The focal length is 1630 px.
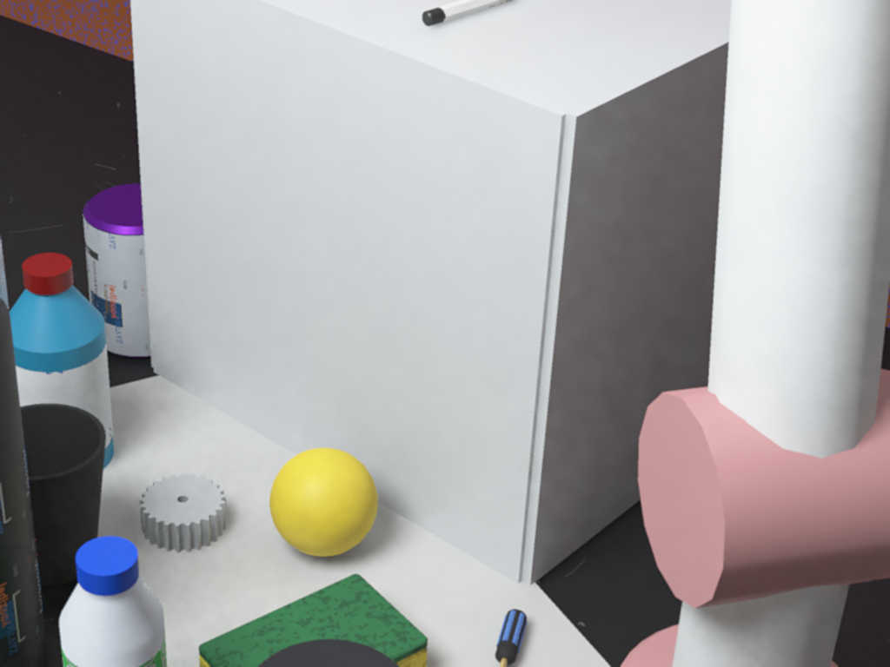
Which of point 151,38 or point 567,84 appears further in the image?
point 151,38

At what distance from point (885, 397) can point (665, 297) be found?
235 mm

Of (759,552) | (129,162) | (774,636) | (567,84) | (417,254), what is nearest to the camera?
(759,552)

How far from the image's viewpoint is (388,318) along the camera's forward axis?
98.7 centimetres

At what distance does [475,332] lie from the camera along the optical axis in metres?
0.941

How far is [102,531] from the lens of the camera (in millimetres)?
1026

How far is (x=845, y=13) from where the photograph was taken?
67.6cm

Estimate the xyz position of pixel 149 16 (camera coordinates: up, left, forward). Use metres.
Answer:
(0.199, 0.186, 1.026)

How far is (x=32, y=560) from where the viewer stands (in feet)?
2.854

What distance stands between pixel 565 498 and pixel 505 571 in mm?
59

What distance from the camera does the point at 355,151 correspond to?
94.9cm

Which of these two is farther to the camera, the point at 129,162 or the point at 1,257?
the point at 129,162

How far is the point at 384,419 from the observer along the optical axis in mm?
1027

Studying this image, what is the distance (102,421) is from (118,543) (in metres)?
0.261

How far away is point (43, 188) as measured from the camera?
1.417 metres

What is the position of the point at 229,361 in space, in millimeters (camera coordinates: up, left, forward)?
(-19, 147, 1113)

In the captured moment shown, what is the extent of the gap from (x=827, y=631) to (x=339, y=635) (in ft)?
0.889

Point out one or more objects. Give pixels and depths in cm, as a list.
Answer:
- screwdriver (510, 637): 94.4 cm
- ball (323, 501): 97.5 cm
